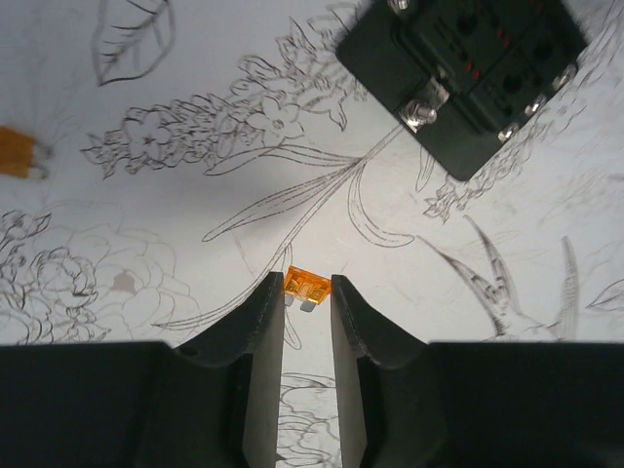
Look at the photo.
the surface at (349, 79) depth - 0.159m
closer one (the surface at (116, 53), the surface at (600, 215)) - the surface at (116, 53)
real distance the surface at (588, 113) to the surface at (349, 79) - 0.117m
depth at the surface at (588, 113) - 0.178m
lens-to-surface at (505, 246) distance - 0.204m
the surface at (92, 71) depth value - 0.146m
